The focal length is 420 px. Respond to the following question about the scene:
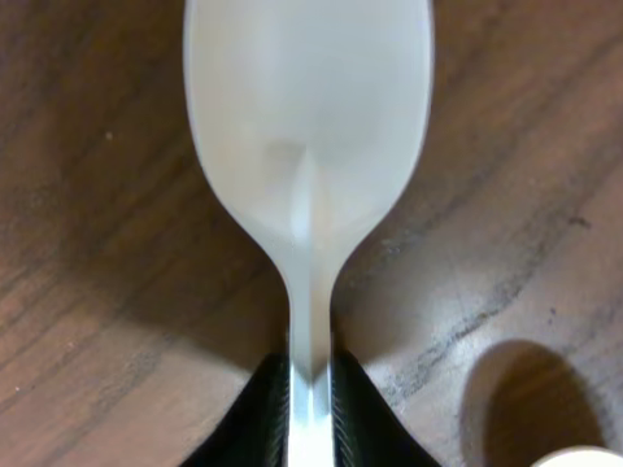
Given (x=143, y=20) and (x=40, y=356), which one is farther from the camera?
(x=40, y=356)

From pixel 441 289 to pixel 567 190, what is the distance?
30mm

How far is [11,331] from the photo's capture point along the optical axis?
0.09 meters

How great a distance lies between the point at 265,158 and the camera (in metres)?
0.08

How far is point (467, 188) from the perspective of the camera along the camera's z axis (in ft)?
0.26

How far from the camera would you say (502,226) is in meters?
0.08

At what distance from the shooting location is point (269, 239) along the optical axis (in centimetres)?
8.3

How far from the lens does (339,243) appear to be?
8.3cm

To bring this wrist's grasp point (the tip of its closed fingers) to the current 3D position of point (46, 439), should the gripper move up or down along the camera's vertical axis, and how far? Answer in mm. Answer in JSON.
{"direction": "down", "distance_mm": 17}

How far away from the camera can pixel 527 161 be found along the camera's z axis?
0.257ft

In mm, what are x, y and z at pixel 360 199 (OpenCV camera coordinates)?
(9, -6, 79)

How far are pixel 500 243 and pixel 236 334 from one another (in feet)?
0.19

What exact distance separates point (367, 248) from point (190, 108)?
0.04 metres

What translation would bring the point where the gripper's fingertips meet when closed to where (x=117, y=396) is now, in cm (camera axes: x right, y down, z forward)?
(-4.4, 0.4, 0.4)

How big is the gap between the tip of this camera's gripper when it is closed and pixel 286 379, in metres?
0.01

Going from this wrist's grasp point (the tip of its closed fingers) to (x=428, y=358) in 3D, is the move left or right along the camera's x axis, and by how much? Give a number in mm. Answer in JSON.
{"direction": "right", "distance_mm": 28}

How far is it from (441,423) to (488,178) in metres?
0.06

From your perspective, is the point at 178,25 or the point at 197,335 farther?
the point at 197,335

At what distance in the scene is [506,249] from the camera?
0.09 m

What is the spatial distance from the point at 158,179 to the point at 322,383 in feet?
0.18

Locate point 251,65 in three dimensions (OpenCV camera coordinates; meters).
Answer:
(-0.010, -0.029, 0.071)

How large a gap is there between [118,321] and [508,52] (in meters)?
0.09

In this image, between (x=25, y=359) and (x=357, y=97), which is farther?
(x=25, y=359)

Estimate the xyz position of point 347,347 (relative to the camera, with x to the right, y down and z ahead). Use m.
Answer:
(0.008, 0.025, 0.093)

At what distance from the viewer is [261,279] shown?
0.09 m
